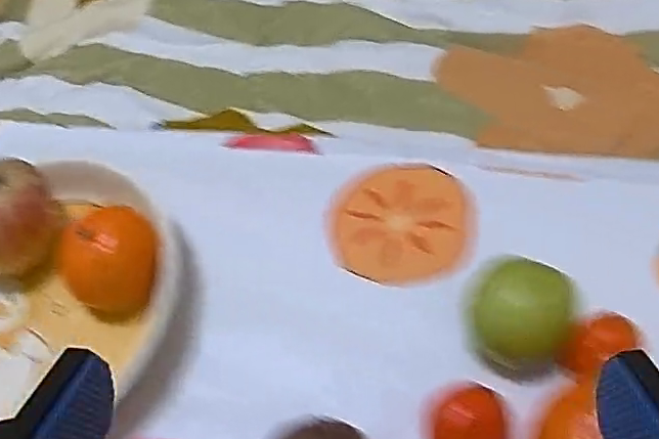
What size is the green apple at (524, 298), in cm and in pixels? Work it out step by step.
Real size ≈ 5.0 cm
Opposite edges: (499, 364), (538, 262)
Size in the image = √((538 - 499)² + (364 - 262)²) = 109 px
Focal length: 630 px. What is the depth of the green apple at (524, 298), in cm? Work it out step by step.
Depth = focal length × real size / size in the image = 630 × 5.0 / 109 = 28.9 cm
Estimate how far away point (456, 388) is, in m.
0.259
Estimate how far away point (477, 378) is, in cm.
29.2
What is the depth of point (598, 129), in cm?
61.9
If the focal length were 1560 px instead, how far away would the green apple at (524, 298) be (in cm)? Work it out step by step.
Depth = focal length × real size / size in the image = 1560 × 5.0 / 109 = 71.6 cm
